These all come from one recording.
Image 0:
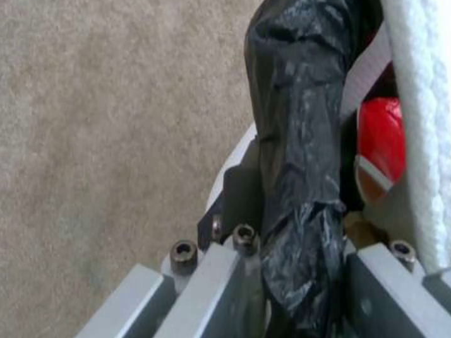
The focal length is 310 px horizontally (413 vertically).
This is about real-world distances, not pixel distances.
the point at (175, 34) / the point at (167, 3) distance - 4.6 centimetres
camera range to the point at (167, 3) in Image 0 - 49.1 centimetres
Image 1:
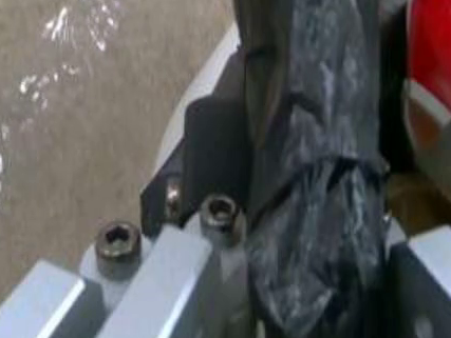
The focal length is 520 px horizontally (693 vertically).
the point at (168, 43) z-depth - 46.4 centimetres
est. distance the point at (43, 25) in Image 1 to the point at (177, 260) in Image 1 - 39.0 centimetres
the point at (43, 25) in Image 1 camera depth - 43.2 centimetres
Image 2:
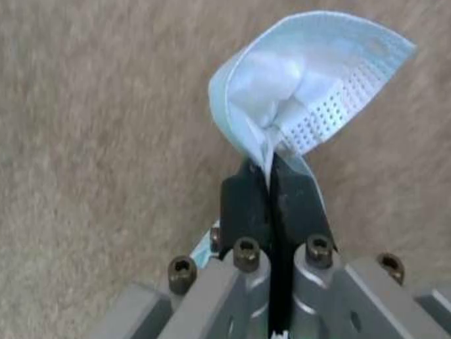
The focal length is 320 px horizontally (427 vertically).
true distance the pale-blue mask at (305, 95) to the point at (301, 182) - 3.2 centimetres
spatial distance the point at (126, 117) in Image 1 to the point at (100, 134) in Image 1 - 2.5 centimetres
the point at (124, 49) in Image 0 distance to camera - 44.2 centimetres
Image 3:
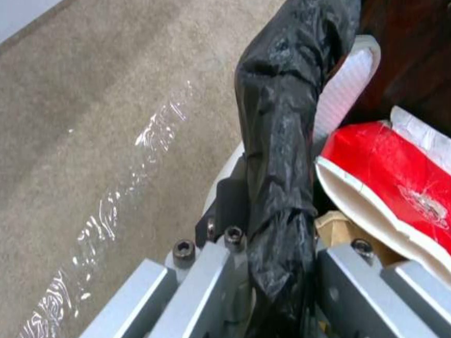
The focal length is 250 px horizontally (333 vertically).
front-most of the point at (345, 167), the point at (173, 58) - The point at (345, 167)
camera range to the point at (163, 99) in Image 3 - 46.0 centimetres
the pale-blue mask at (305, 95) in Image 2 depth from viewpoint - 13.4 centimetres
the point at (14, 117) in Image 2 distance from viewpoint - 17.5 centimetres
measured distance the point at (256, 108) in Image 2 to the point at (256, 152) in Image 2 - 1.4 centimetres
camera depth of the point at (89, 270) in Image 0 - 35.2 centimetres
